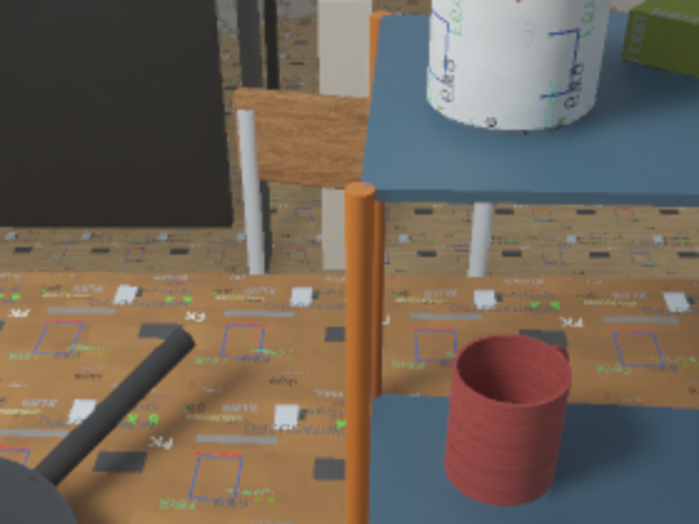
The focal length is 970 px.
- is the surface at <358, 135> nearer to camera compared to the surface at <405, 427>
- No
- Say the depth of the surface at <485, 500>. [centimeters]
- 71 cm
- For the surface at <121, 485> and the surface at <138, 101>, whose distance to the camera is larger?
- The surface at <138, 101>
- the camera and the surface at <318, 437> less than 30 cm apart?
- No
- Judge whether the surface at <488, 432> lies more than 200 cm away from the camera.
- No
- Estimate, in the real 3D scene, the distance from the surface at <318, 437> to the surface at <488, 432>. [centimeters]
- 16 cm
